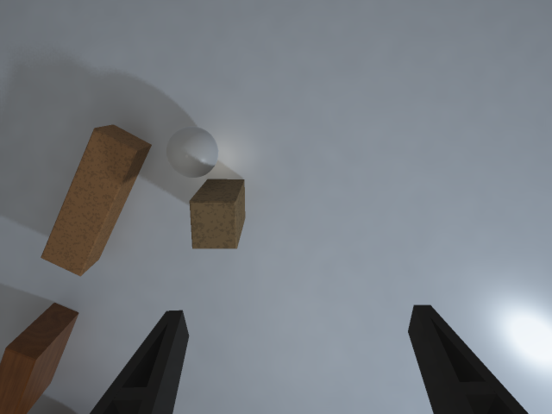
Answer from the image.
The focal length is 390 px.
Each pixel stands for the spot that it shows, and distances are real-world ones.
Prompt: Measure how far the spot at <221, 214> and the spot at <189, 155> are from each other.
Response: 43 mm

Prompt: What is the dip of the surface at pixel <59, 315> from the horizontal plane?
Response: 90 degrees

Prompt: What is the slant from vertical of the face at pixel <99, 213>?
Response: 90 degrees

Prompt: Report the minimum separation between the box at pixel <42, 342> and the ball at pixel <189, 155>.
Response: 141 mm

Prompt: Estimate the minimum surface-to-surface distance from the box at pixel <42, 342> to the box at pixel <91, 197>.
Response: 49 mm

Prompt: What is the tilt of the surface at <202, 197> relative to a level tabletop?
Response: 88 degrees

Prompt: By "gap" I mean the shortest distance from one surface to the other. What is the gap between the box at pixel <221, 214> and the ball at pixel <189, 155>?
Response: 5 mm

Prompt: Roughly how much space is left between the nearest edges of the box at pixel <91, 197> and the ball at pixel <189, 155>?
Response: 14 mm

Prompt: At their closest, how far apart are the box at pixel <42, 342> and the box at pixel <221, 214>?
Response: 127 mm

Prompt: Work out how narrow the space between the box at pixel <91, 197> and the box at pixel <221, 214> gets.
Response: 43 mm

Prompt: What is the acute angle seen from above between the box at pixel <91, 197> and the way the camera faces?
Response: 28 degrees

